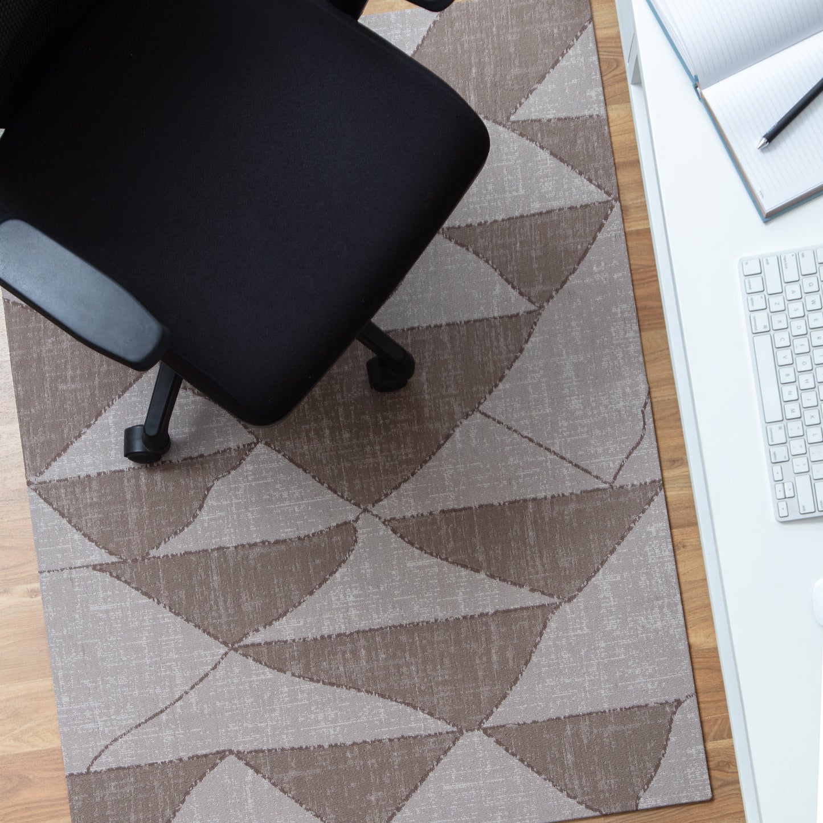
what depth is the keyboard key at pixel (768, 379) at
A rough figure will do.
Answer: The depth is 131 cm.
What depth would a depth sensor at the camera report for the black chair base leg at pixel (155, 421)? A rough figure will do.
Answer: About 172 cm from the camera.
Now determine: the point at (194, 177) or the point at (632, 372), which is farther from the camera?
Answer: The point at (632, 372) lies farther out.
Which is farther from the spot the photo was taken from, the point at (393, 427) or the point at (412, 212)?
Answer: The point at (393, 427) is deeper.
Length of the straight line joining the keyboard key at pixel (768, 379) and the black chair base leg at pixel (155, 421)? A rough figure will do.
Answer: That's roughly 86 cm.
Any idea how far the point at (393, 427) is from the point at (412, 212)? A rough figure will do.
Answer: 45 cm or so.
How far is it from the point at (194, 177) over to the point at (632, 372)? A rough figure will do.
Answer: I get 72 cm.
